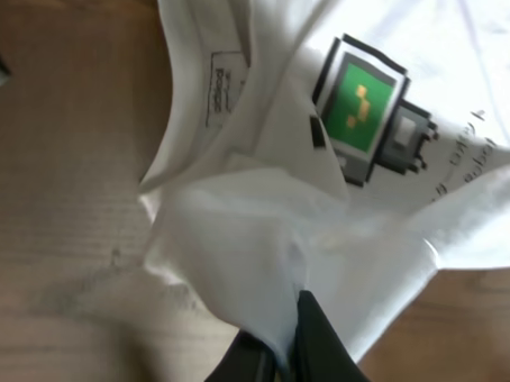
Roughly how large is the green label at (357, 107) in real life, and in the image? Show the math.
Actual size ≈ 6.1 cm
Opposite edges: (341, 142), (372, 76)
Size in the image = sqrt((372 - 341)^2 + (142 - 76)^2) = 73 px
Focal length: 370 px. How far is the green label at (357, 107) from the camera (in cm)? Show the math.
Depth = focal length * actual size / size in the image = 370 * 6.1 / 73 = 30.9 cm
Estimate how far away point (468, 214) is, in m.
0.35
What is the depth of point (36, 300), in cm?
27.6
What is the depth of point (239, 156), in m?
0.29
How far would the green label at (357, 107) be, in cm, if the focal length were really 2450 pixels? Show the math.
Depth = focal length * actual size / size in the image = 2450 * 6.1 / 73 = 204.7 cm
